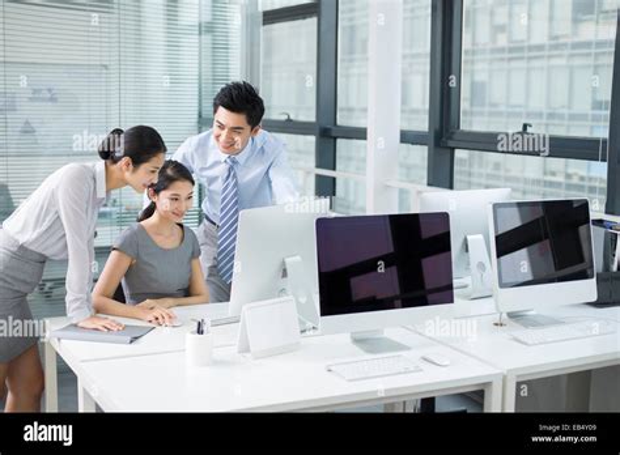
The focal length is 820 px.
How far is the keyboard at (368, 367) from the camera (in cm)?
239.5
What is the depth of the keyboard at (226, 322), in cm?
288.9
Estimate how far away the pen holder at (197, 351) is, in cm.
238.7
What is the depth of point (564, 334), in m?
2.818
